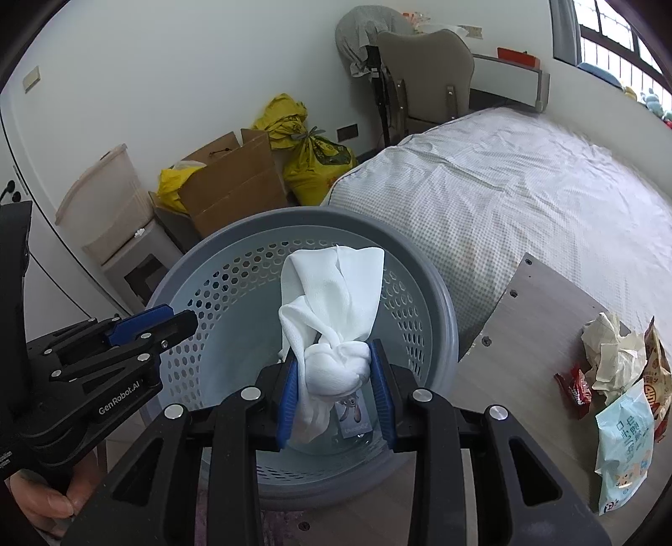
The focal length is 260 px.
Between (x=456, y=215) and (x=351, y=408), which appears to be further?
(x=456, y=215)

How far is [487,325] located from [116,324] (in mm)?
268

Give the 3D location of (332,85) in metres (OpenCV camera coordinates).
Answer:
(-0.024, -1.075, 1.125)

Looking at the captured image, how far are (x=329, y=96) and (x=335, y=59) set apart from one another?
9.42 inches

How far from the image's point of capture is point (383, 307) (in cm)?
27.6

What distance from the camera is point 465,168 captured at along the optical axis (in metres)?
0.48

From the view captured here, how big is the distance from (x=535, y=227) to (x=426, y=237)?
0.701ft

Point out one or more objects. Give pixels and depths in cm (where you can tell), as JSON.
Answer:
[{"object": "bunched white cloth", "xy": [332, 294], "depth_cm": 12.1}, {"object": "grey-blue perforated basket", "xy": [440, 302], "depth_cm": 16.9}, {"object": "wooden board", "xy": [524, 327], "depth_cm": 16.3}, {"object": "small packet", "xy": [355, 413], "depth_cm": 32.2}, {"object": "red wrapper", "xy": [573, 389]}]

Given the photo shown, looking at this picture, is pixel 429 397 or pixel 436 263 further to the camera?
pixel 436 263

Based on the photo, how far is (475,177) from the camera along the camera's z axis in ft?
1.48

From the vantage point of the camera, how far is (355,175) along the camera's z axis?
544 millimetres

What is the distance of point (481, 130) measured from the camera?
63.3 centimetres

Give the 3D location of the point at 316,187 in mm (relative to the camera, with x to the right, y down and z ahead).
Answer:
(-95, -446, 1168)

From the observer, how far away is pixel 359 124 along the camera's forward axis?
1.41 meters

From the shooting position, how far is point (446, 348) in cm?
14.8

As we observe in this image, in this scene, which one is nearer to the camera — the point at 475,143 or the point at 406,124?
the point at 475,143

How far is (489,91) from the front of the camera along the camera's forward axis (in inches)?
31.99

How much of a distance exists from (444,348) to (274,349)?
0.29m
